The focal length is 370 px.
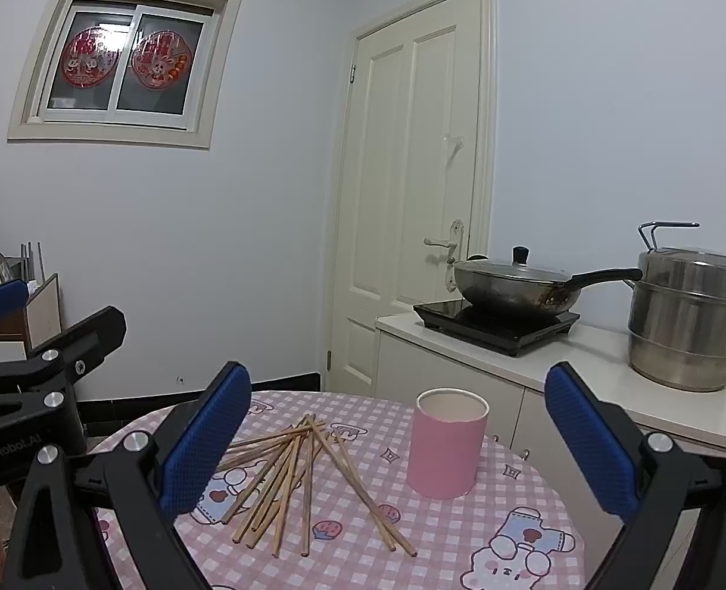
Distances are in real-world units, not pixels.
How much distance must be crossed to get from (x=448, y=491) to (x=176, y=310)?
155.5 centimetres

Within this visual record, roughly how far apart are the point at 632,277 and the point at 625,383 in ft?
0.608

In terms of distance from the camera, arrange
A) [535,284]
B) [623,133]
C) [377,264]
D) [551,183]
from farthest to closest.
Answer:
[377,264] → [551,183] → [623,133] → [535,284]

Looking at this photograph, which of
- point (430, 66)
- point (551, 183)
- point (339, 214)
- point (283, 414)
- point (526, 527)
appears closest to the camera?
point (526, 527)

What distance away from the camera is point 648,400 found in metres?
0.435

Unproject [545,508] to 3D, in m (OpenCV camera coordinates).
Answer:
(0.197, 0.248, 0.327)

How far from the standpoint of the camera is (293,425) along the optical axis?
510mm

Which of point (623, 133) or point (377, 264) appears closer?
point (623, 133)

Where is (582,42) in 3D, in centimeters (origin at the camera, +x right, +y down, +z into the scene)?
(66.8, -77.0, 78.4)

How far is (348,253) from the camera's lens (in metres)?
1.825

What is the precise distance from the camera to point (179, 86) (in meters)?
1.407

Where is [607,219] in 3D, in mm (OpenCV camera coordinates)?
(665, -195, 832)

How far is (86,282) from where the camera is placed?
128.9 centimetres

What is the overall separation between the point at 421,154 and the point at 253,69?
0.971m

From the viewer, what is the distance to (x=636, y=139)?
72.5 centimetres

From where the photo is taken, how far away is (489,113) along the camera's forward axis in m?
1.102

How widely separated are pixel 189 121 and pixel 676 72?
192.7 cm

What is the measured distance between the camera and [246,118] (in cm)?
157.0

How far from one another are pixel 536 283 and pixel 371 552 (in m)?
0.584

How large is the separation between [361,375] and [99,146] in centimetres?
164.7

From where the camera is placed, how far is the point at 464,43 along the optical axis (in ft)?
3.778

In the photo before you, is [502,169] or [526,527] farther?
[502,169]

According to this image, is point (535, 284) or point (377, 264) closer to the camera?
point (535, 284)
